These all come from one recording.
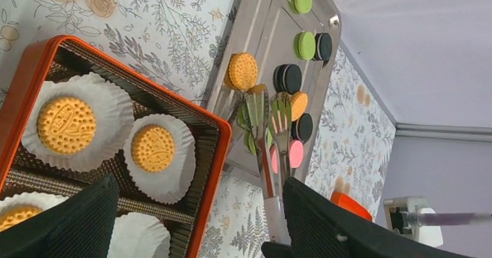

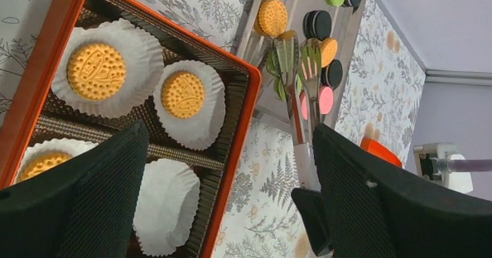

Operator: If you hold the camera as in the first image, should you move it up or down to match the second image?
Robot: down
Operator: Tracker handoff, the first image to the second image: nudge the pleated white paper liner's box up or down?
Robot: up
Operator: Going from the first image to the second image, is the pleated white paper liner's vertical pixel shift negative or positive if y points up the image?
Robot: positive
